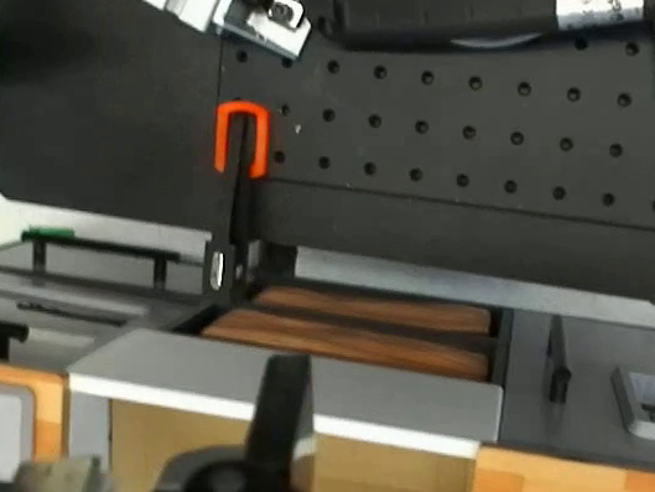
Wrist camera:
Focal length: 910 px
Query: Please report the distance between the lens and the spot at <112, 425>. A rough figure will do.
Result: The spot at <112, 425> lies at roughly 808 mm from the camera.
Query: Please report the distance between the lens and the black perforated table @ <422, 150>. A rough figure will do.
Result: The black perforated table @ <422, 150> lies at roughly 484 mm from the camera.
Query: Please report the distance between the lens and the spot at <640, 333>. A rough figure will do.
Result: The spot at <640, 333> lies at roughly 1099 mm from the camera.
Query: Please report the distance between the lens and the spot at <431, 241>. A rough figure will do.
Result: The spot at <431, 241> lies at roughly 496 mm from the camera.
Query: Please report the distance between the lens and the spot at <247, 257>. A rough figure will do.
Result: The spot at <247, 257> lies at roughly 516 mm from the camera.
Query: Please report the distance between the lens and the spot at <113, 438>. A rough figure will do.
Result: The spot at <113, 438> lies at roughly 811 mm from the camera.
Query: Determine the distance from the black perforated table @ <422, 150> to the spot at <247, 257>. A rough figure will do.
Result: Taking depth into account, the black perforated table @ <422, 150> and the spot at <247, 257> are 116 mm apart.
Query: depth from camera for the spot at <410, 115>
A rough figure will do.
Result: In this image, the depth of the spot at <410, 115> is roughly 482 mm.
